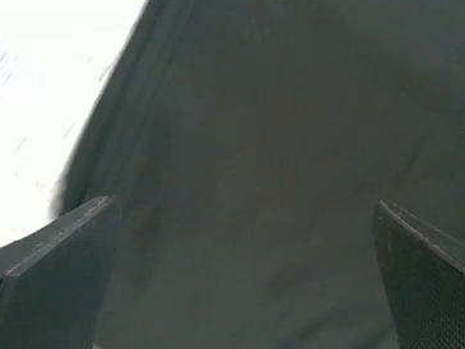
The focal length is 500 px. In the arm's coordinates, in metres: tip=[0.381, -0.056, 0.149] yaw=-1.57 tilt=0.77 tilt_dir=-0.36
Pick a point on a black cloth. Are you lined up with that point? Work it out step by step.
Black cloth: pixel (334, 56)
Going straight down, the gripper lands at: (165, 145)
Gap right in the picture ≈ 0.098 m
Gap up in the picture ≈ 0.048 m
Picture right, in the arm's axes = (cos(yaw), sin(yaw)) = (cos(-1.57), sin(-1.57)) = (0.001, -1.000)
Picture up, in the arm's axes = (-sin(yaw), cos(yaw)) = (1.000, 0.001)
Move = gap right × picture right + gap up × picture up = 0.098 × (0.001, -1.000) + 0.048 × (1.000, 0.001) = (0.048, -0.098) m
New position = tip + move = (0.381, -0.056) + (0.048, -0.098) = (0.429, -0.154) m
Length of the move = √(0.048² + (-0.098)²) = 0.109 m
Lined up (within 0.02 m)? 0.109 ≥ 0.02, so no
